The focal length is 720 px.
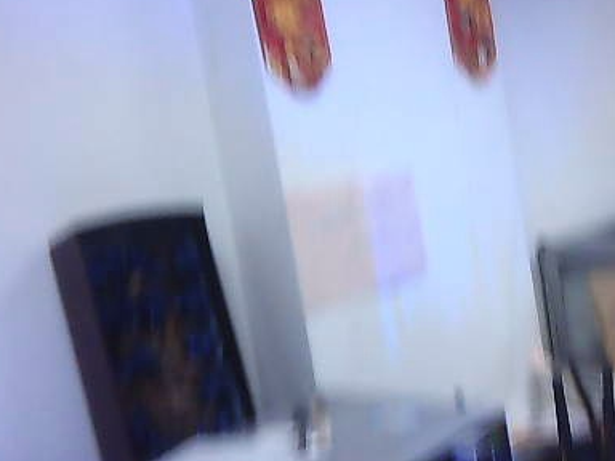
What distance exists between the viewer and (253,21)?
1.209 meters

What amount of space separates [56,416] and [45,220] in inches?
11.90

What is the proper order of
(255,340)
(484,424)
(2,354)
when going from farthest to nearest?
(255,340)
(2,354)
(484,424)

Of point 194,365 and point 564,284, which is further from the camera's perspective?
point 564,284

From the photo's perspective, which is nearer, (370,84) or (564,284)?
(370,84)

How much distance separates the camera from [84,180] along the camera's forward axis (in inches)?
47.60

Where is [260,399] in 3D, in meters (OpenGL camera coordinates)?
(-0.087, -0.316, -1.377)

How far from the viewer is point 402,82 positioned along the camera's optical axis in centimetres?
134.8

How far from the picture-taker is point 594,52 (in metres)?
1.853

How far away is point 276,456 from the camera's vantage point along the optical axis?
2.907 feet

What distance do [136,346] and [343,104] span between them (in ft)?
1.725

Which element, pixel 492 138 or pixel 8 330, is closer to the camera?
pixel 8 330

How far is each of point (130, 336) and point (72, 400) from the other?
0.152 meters

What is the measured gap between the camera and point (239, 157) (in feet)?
4.314

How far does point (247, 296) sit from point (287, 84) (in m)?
0.405

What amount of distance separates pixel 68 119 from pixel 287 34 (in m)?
0.380

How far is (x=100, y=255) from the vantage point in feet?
3.760

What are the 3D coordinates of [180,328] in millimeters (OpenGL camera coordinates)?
(-198, -155, -1170)

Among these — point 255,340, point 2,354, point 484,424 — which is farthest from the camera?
point 255,340

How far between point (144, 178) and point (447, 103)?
0.590 metres

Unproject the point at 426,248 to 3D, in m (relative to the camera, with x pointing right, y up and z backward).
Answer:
(0.223, -0.035, -1.342)

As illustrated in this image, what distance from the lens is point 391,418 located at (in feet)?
3.109

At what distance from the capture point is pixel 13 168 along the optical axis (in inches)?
45.39
